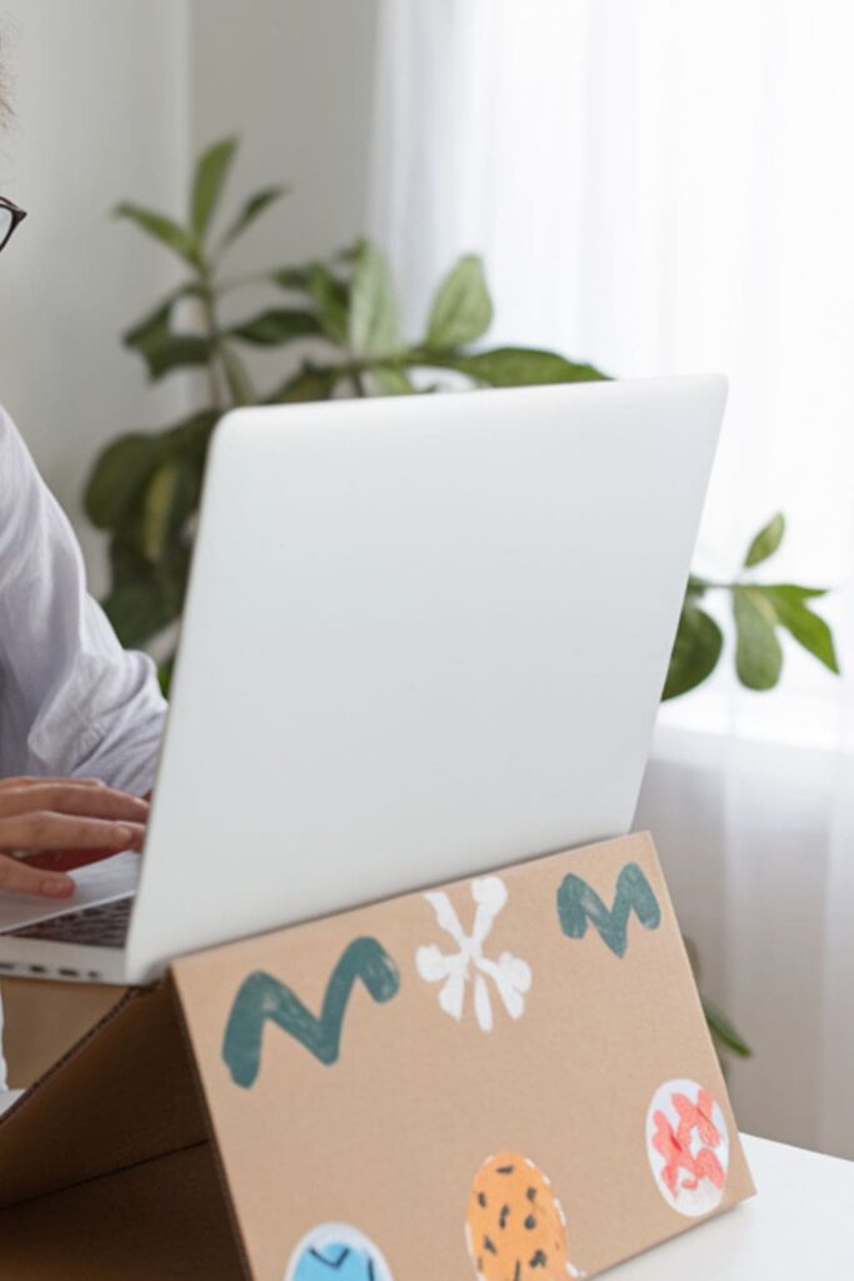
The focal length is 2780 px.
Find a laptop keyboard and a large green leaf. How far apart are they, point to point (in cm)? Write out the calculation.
Laptop keyboard: at (85, 926), depth ≈ 125.9 cm
Large green leaf: at (513, 365), depth ≈ 303.4 cm
Offset across the image ≈ 49.5 cm
Depth offset = 303.4 − 125.9 = 177.5 cm
Total distance = √(offset across the image² + depth offset²) = √(49.5² + 177.5²) = 184.3 cm
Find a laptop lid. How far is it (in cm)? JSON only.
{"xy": [419, 647], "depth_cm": 124.9}
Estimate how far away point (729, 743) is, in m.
3.088
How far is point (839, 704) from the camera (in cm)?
294.0
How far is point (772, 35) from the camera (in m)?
2.935
